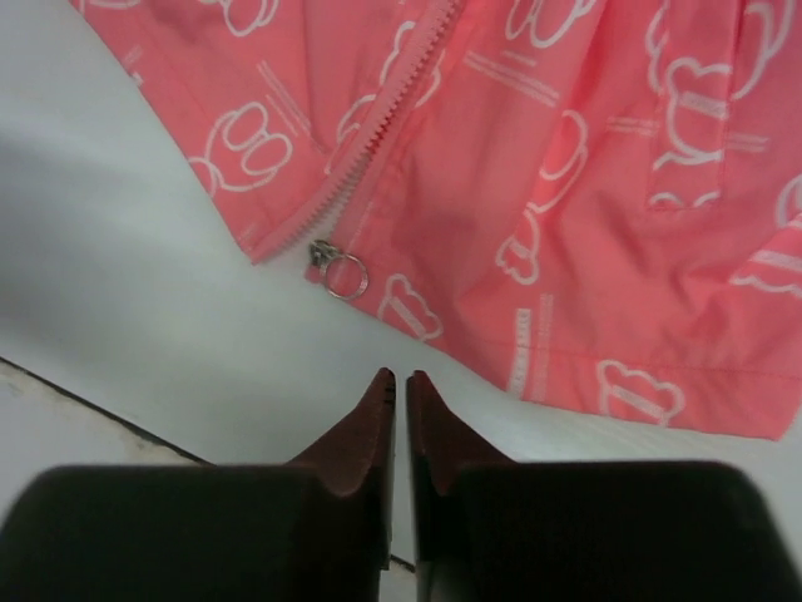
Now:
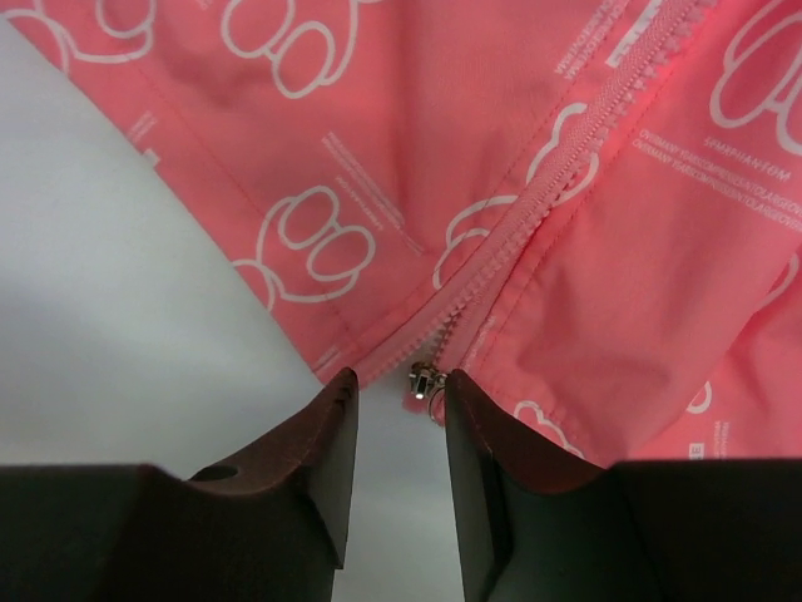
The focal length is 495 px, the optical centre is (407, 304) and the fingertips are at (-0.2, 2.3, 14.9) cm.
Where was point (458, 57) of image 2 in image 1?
out of view
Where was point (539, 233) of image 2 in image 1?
[403, 132]
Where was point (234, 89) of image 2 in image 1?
[198, 29]
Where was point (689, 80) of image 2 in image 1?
[497, 12]
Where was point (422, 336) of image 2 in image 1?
[316, 213]
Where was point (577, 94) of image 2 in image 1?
[407, 15]
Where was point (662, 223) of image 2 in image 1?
[475, 115]
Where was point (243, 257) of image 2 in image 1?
[196, 156]
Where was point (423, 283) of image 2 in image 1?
[318, 171]
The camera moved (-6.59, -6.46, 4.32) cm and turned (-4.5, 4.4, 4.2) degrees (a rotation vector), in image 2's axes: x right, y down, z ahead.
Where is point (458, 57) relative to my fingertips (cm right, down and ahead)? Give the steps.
Match in image 1: out of view, so can't triangulate
Estimated depth ≈ 13.1 cm
Right of the camera = (x - centre x) · depth / focal length = (458 - 407) · 13.1 / 495 = 1.3 cm
Down from the camera = (y - centre y) · depth / focal length = (57 - 304) · 13.1 / 495 = -6.5 cm
Offset = (right, down, depth) - fingertips = (1.3, -6.5, 13.1) - (-0.2, 2.3, 14.9) = (1.5, -8.8, -1.8) cm
Between the fingers? no
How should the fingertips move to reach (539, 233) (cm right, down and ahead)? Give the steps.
Match in image 1: (403, 132)
Lens distortion: small
Without the rotation = (403, 132) rotated by (4.5, -4.4, -4.2) degrees = (350, 88)
Parallax in x = 350 - 539 = -189 px
Pixels from centre = 350 - 407 = -57 px
Depth = (focal length · move right - pixels from centre · move ahead) / parallax = (495 · (-6.59) - (-57) · 4.32) / (-189) = (-3262.05 - (-246.24)) / (-189) = -3015.81 / (-189) = 16.0 cm
Right of the camera = (x - centre x) · depth / focal length = (539 - 407) · 16.0 / 495 = 4.3 cm
Down from the camera = (y - centre y) · depth / focal length = (233 - 304) · 16.0 / 495 = -2.3 cm
Offset = (right, down, depth) - fingertips = (4.3, -2.3, 16.0) - (-0.2, 2.3, 14.9) = (4.5, -4.6, 1.1) cm
Between the fingers? no
